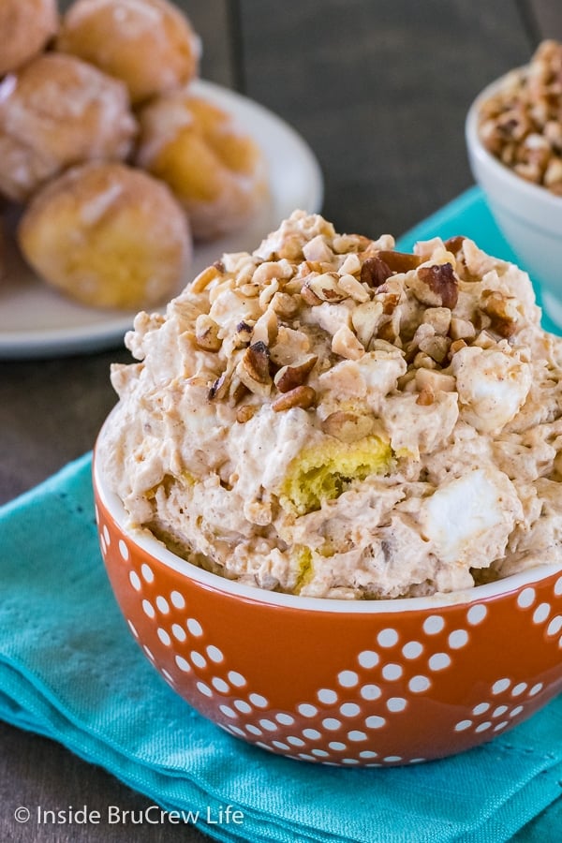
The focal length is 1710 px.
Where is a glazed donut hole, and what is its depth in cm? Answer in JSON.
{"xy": [108, 237], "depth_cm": 41.9}
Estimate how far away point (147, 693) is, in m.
0.309
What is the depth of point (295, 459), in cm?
26.2
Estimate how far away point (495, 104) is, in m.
0.425
